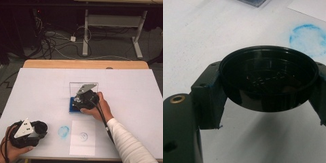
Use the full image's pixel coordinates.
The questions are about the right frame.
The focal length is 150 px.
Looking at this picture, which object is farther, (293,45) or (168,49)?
(168,49)

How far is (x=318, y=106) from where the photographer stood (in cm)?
8.6

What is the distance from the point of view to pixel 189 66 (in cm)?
17.4

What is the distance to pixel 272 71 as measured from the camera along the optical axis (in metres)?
0.107

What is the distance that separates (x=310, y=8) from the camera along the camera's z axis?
182 mm

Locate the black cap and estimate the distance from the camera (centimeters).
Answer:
[268, 81], 10.1 centimeters

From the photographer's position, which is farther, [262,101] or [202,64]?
[202,64]

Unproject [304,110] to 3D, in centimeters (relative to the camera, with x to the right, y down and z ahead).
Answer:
(5.2, 2.6, 12.3)

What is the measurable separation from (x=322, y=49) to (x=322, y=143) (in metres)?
0.093

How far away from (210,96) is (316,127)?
90mm

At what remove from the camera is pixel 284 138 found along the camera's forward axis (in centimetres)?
11.6

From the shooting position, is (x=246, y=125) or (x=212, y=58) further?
(x=212, y=58)

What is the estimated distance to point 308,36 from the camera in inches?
6.32

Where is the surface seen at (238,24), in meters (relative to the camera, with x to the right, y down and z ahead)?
(-0.007, -0.074, 0.193)

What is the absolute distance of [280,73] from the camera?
10.5 cm

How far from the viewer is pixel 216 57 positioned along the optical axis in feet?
0.568

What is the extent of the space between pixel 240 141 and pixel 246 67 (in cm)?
6.2

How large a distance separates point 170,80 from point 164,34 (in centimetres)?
8.2
